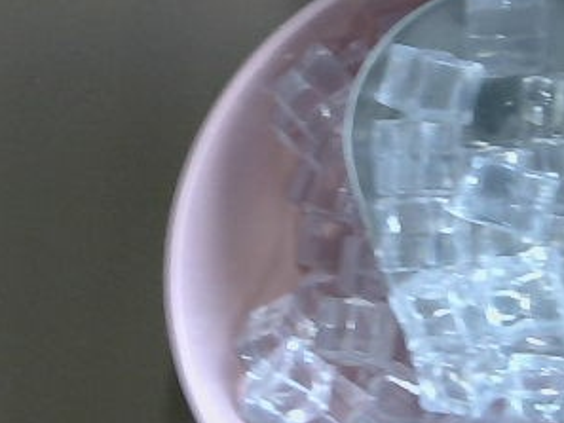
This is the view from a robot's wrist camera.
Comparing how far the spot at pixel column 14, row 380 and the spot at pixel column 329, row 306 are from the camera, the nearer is the spot at pixel column 329, row 306.
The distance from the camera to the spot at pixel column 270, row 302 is 331 millimeters.
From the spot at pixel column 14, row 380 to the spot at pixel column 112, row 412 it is 42 millimeters.
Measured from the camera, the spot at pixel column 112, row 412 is 364 millimeters away.
